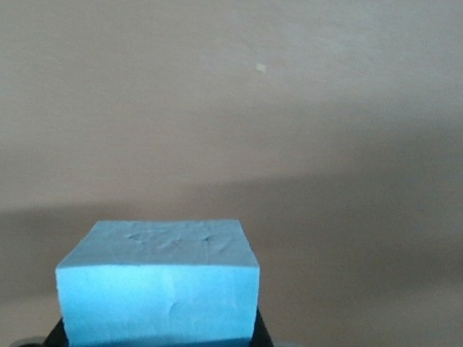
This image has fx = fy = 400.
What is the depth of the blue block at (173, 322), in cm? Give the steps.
Real span ≈ 5.9 cm
Edges: (64, 322), (253, 322)
Span in the image = 253 − 64 = 189 px
Depth = focal length × real span ÷ span in the image = 400 × 5.9 ÷ 189 = 12.5 cm
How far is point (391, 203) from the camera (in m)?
0.337
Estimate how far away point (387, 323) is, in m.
0.350
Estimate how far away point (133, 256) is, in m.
0.126
